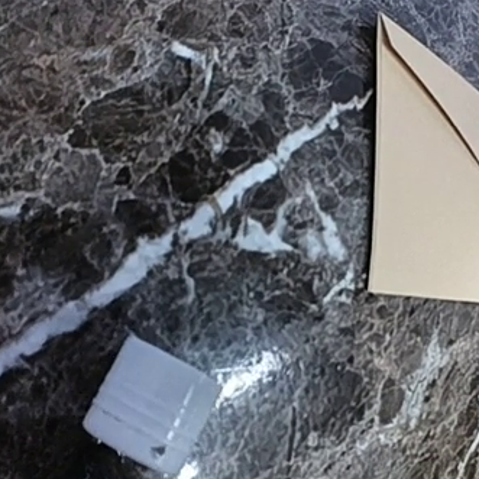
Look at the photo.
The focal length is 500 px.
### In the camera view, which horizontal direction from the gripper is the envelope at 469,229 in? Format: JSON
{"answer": "right"}

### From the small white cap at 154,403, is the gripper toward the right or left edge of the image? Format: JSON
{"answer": "right"}

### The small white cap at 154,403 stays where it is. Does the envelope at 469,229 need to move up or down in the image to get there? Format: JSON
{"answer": "down"}

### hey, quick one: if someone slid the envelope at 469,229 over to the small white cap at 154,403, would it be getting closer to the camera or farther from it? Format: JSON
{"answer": "closer"}

